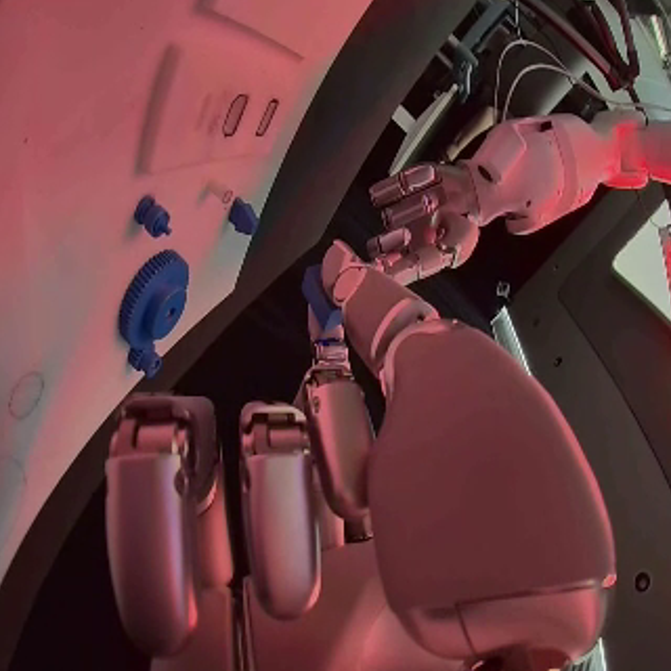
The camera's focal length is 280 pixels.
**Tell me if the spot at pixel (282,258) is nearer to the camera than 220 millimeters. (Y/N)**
N

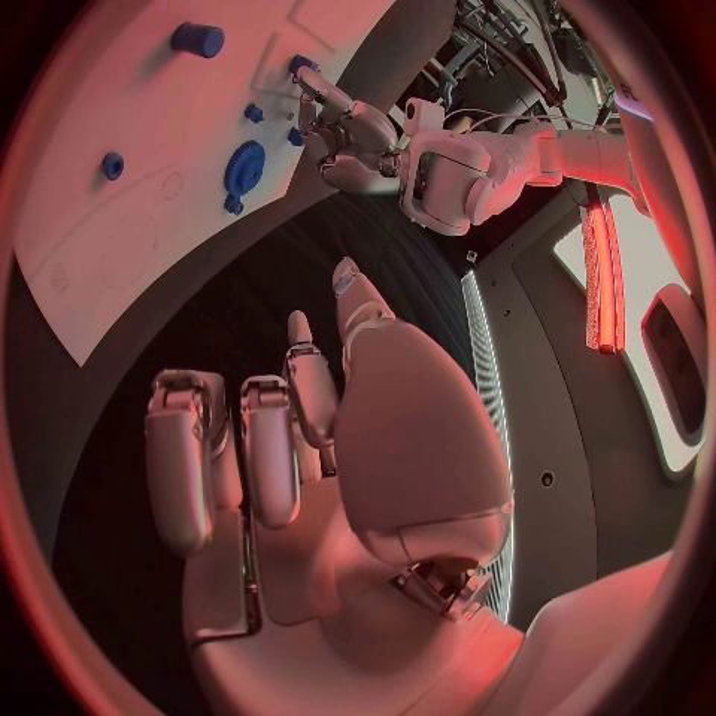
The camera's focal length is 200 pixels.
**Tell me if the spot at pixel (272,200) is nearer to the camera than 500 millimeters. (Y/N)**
Y

